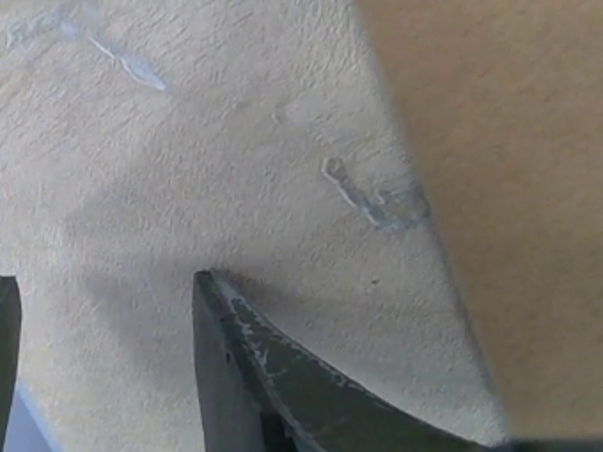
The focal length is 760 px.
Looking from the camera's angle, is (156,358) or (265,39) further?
(156,358)

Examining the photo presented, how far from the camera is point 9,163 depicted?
147 millimetres

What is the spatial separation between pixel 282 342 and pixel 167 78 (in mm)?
48

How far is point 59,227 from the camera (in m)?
0.15

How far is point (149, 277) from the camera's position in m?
0.15

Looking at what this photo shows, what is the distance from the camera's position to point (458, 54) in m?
0.11

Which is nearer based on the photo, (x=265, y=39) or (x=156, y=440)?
(x=265, y=39)

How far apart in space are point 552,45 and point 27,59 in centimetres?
8.7

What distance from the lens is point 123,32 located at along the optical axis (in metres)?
0.12

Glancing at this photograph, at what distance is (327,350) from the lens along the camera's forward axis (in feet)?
0.47

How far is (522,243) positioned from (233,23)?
54mm

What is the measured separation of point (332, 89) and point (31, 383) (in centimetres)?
10.8

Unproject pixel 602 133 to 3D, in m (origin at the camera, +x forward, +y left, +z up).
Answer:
(0.110, -0.039, 0.013)

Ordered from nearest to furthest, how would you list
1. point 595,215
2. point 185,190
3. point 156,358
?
point 595,215
point 185,190
point 156,358

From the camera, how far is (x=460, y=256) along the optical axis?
4.95 inches

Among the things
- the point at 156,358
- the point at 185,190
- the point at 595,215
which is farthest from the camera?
the point at 156,358

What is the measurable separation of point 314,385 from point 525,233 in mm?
44

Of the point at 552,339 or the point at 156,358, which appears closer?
the point at 552,339

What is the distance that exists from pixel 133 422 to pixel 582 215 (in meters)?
0.10

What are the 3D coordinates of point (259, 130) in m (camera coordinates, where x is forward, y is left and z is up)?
(0.126, 0.007, 0.016)

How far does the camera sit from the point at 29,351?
172 mm

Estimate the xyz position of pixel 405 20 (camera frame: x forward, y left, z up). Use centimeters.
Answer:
(11.0, -1.4, 2.9)

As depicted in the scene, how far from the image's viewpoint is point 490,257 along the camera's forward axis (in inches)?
4.89
